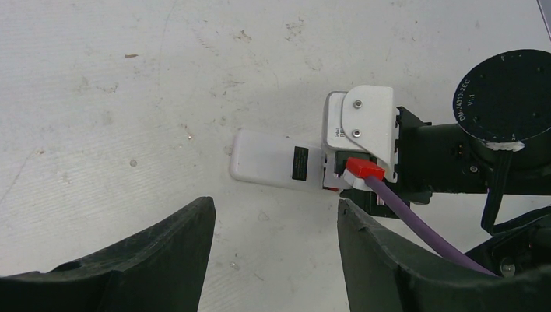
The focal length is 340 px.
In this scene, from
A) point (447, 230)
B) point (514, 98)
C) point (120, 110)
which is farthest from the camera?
point (447, 230)

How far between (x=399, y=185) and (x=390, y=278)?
8.23 inches

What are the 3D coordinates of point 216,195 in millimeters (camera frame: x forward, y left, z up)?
(355, 61, -42)

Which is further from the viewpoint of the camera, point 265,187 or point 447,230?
point 447,230

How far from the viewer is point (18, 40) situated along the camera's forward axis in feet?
1.042

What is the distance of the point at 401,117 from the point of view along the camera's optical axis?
265mm

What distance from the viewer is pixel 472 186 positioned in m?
0.244

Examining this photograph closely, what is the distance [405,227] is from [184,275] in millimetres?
378

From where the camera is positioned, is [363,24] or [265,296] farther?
[363,24]

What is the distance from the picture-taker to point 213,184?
35.6 cm

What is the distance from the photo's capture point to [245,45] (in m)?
0.395

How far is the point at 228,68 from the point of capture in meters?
0.383

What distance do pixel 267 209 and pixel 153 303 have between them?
289 mm

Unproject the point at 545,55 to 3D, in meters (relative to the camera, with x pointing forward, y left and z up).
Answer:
(0.168, -0.139, 0.052)

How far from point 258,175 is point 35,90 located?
0.733 ft

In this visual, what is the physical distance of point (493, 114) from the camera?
0.174 m

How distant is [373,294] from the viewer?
84 mm

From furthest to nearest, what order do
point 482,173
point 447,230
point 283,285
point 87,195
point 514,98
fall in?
point 447,230 > point 283,285 > point 87,195 > point 482,173 > point 514,98

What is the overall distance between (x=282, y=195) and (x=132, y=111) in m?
0.179

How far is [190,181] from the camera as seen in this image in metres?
0.348

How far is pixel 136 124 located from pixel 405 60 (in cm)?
36.5

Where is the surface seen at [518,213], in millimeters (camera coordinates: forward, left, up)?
(509, -383, -90)
